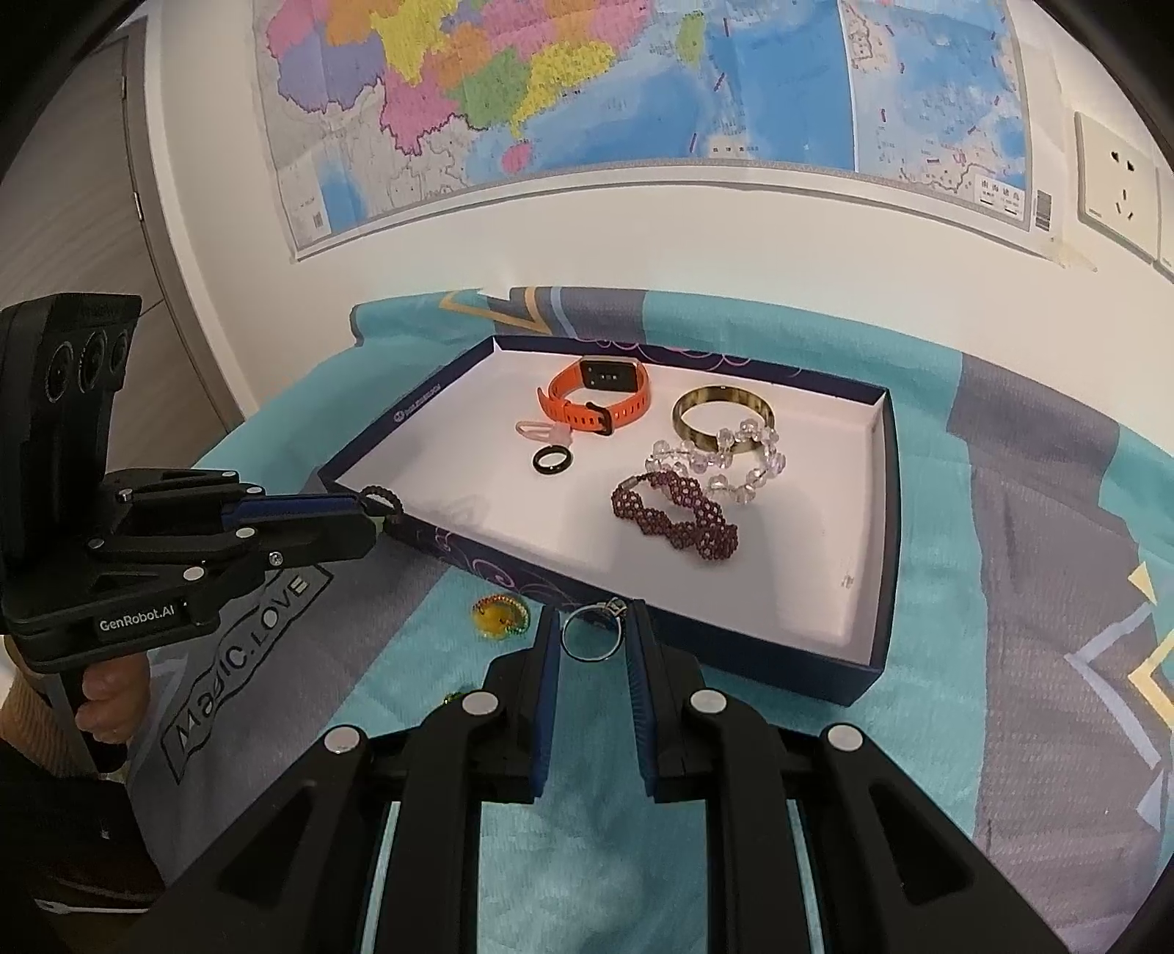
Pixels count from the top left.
(1) Estimate the camera's range to the stone. Answer in centimetres.
Solution: Depth: 17.6 cm.
(2) distance camera the beaded charm
Answer in centimetres.
Solution: Its depth is about 18.0 cm.
(3) What's the actual width across the beaded charm (centimetres)?
Solution: I'd estimate 2.4 cm.
(4) need distance the beaded charm at column 500, row 615 to the stone at column 591, row 637
Answer in centimetres.
Solution: roughly 3.9 cm
